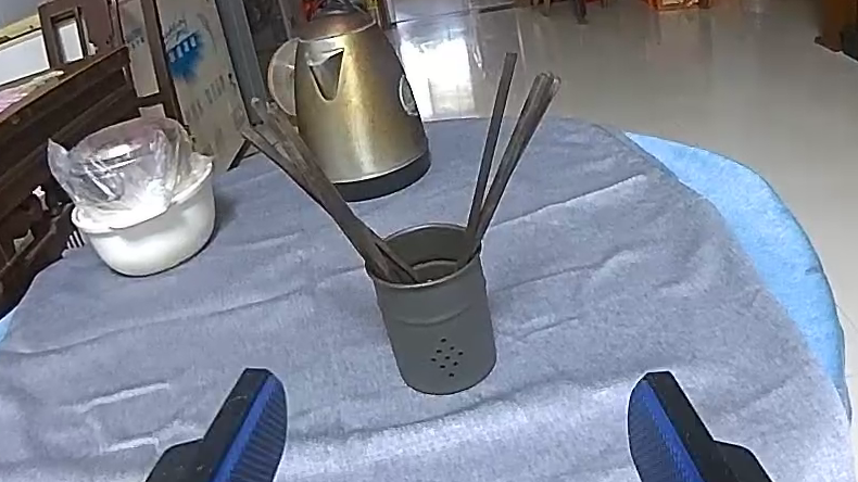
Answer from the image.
1. When the brass kettle is the comparison point, does the grey metal utensil holder @ (437, 320) sit farther from the camera or closer to it? Return JSON.
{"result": "closer"}
2. width of the grey metal utensil holder @ (437, 320) less than 5 cm? Return JSON.
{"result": false}
3. in the photo, does the grey metal utensil holder @ (437, 320) have to go down or up to get to the brass kettle? Return JSON.
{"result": "up"}
